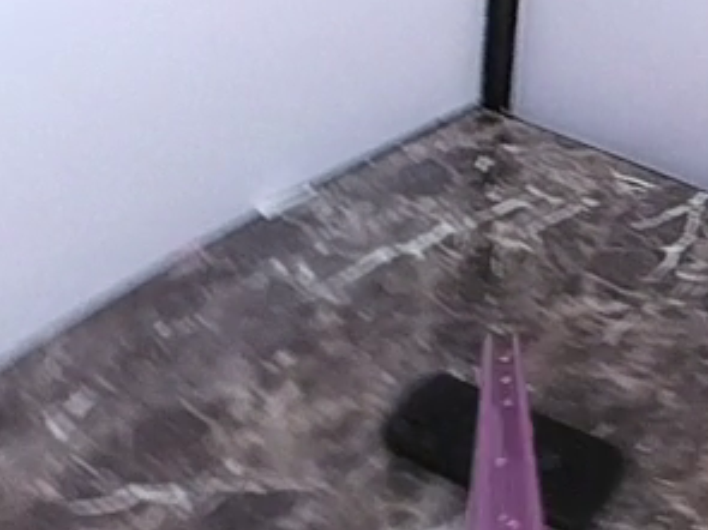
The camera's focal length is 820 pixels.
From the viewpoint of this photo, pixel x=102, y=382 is 596 mm away.
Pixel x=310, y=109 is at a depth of 811 mm.
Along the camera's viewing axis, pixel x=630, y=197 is 775 mm out.
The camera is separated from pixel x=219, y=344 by 622 mm.
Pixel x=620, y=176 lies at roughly 814 mm from the camera.
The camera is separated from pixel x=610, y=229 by 731 mm.
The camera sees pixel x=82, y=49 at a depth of 611 mm.
